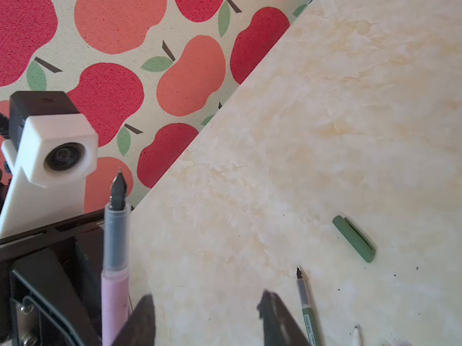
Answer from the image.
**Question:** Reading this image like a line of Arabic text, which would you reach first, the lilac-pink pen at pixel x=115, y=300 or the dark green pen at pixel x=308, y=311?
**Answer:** The dark green pen

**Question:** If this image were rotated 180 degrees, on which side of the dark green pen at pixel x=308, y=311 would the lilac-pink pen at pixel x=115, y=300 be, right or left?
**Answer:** Right

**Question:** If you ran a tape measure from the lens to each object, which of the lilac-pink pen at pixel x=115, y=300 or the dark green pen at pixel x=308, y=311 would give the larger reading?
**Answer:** The dark green pen

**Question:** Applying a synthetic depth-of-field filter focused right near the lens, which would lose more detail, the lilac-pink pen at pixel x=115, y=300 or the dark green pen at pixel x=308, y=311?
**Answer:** The dark green pen

